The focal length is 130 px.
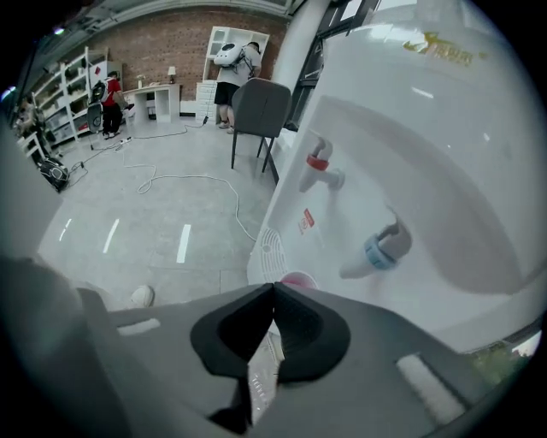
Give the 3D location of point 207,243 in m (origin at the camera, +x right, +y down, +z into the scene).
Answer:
(-0.391, 0.143, 0.713)

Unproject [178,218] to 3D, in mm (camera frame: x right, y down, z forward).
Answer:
(-627, -5, 744)

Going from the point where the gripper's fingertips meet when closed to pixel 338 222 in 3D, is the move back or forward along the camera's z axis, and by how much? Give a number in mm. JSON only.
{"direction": "forward", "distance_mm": 50}

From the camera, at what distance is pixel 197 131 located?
1644 mm

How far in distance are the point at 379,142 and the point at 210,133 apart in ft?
7.456

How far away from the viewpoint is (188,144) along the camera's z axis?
1342 mm

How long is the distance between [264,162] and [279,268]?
3.997 feet

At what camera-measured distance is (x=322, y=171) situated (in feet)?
0.442

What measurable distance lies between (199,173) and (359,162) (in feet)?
4.166

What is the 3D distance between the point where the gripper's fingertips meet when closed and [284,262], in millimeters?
187

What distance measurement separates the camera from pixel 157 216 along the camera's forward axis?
0.698 metres

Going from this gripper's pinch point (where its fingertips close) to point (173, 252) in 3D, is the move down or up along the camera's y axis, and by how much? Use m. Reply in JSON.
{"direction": "down", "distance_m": 0.135}

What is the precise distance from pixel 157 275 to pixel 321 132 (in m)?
0.867

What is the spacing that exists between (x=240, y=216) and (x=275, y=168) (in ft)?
2.227

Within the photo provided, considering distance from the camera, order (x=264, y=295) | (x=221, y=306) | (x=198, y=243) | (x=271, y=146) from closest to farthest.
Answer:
(x=221, y=306) → (x=264, y=295) → (x=198, y=243) → (x=271, y=146)

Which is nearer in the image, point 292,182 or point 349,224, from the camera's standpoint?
point 349,224

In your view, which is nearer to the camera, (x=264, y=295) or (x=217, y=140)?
(x=264, y=295)

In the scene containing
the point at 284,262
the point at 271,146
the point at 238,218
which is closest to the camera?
the point at 284,262

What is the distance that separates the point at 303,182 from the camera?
14.8 cm

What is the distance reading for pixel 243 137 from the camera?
1.829 metres

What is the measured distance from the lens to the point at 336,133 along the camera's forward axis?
5.50 inches

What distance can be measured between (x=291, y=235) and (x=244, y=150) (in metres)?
1.658

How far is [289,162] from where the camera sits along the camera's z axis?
0.213m

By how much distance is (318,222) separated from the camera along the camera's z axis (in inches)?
7.62

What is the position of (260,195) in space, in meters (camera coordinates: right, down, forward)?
(-0.113, -0.205, 1.102)

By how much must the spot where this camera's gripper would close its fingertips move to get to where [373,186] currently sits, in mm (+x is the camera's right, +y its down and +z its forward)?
(108, -87, 4)

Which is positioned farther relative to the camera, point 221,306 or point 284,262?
point 284,262
